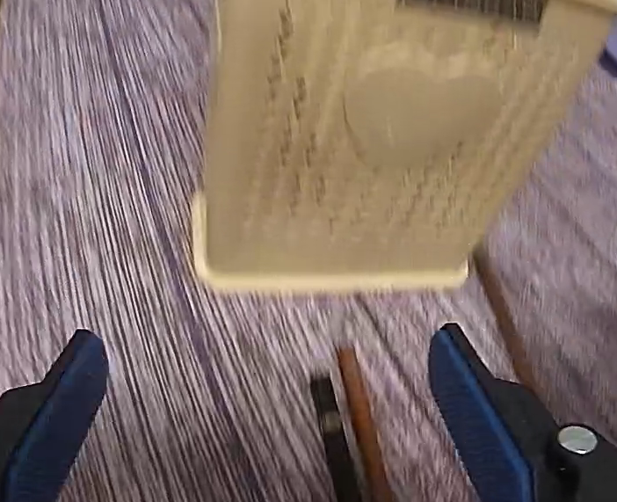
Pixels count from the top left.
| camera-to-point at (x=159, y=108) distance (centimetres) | 30.7 |
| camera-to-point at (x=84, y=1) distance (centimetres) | 37.9 |
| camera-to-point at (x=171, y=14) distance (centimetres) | 39.6 |
